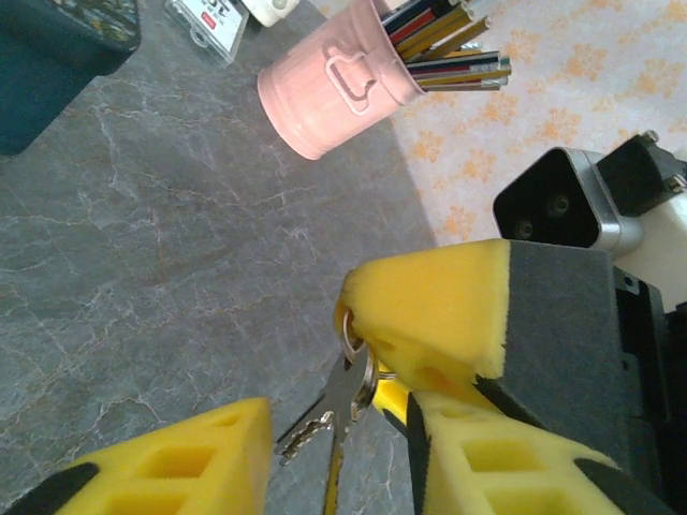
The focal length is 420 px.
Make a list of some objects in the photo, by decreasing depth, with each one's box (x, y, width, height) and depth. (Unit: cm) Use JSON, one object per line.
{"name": "pink metal bucket", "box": [258, 0, 165, 160], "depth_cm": 31.6}
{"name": "clear plastic case", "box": [164, 0, 85, 65], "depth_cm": 31.4}
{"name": "pencil", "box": [419, 17, 72, 44], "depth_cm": 27.3}
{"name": "pencil", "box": [396, 2, 77, 51], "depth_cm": 26.1}
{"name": "dark teal container", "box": [0, 0, 141, 156], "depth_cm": 12.4}

